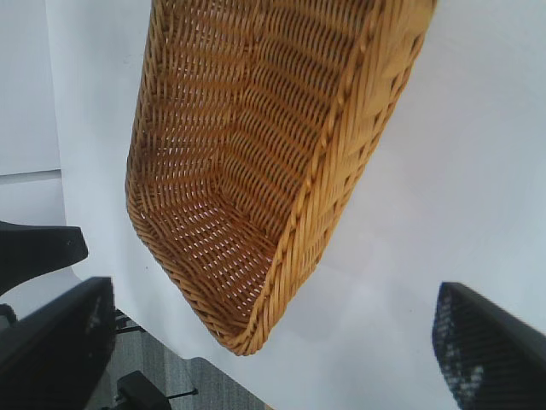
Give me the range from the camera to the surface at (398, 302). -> 11.2 in
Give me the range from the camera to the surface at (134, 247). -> 22.1 in
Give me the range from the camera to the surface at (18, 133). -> 28.8 in
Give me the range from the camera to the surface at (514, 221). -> 9.1 in
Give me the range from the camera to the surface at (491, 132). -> 9.2 in
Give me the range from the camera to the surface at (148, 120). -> 13.0 in
